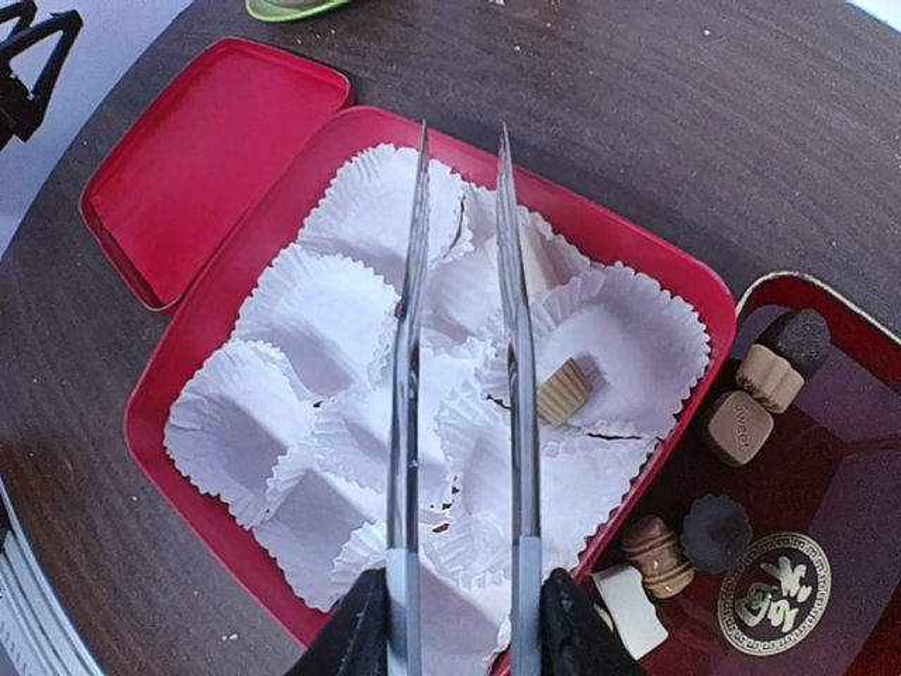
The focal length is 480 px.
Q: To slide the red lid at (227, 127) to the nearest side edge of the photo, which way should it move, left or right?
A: Left
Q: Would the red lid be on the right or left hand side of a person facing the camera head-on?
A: Right
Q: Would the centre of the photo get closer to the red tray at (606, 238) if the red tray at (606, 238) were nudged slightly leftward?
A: Yes
